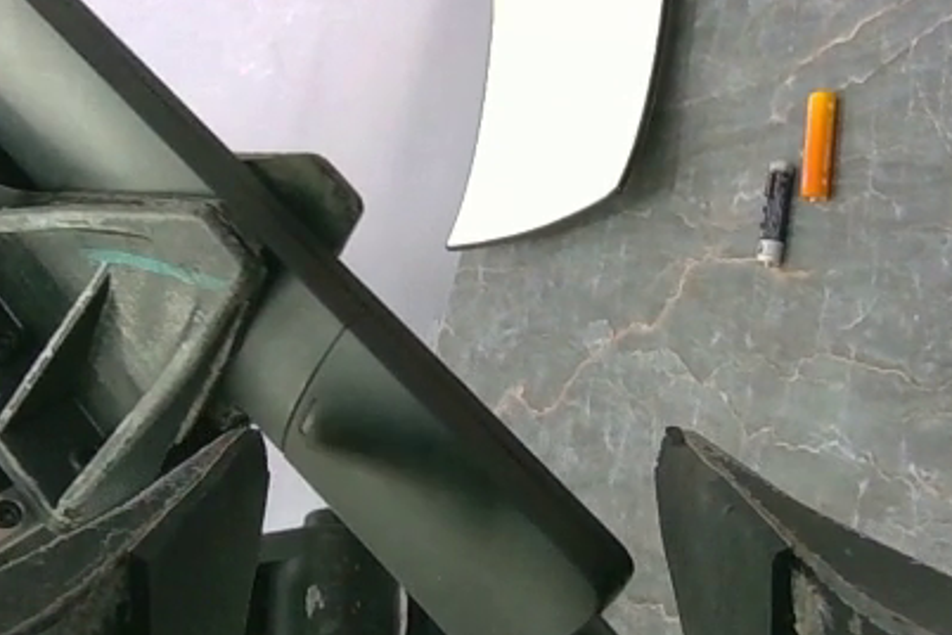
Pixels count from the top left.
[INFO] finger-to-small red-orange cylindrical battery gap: 27.4 centimetres.
